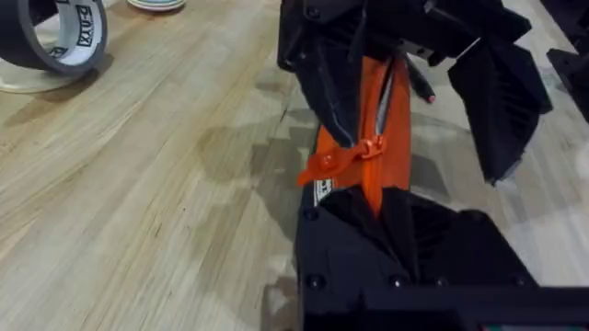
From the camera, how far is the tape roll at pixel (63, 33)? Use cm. Approximately 34.2 cm.
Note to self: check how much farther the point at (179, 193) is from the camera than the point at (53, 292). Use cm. Approximately 6.2 cm.
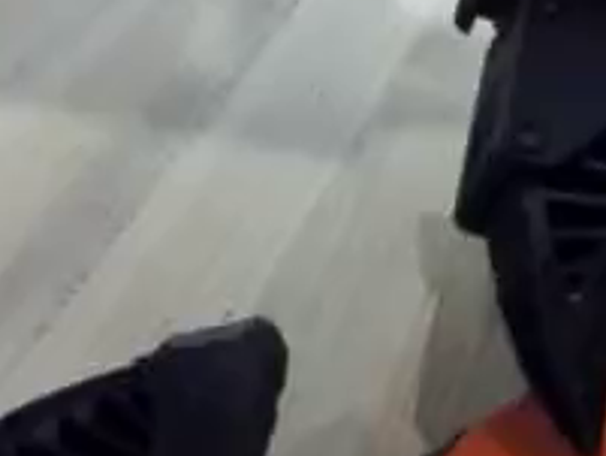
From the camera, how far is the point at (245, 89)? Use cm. Approximately 39.4 cm.
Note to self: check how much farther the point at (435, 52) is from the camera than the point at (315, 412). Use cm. Approximately 10.5 cm.
